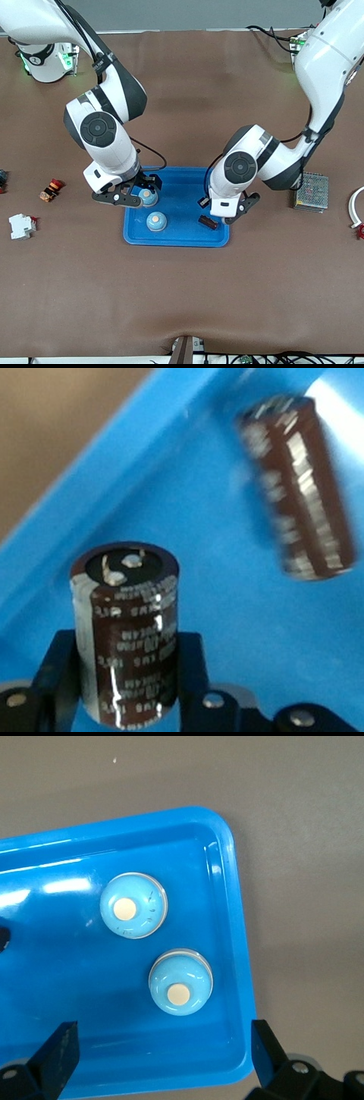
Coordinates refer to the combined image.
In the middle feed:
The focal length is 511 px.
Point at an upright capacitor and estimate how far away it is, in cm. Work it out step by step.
Location: (125, 635)
Opposite edges: (124, 543), (124, 729)
Size in the image = 729 - 543 = 186 px
True size ≈ 5.2 cm
Distance from the camera = focal length * true size / size in the image = 511 * 5.2 / 186 = 14.3 cm
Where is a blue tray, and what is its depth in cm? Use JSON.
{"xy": [128, 447], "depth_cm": 16.2}
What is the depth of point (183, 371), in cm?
15.4
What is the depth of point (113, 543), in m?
0.152
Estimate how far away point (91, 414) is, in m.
0.191
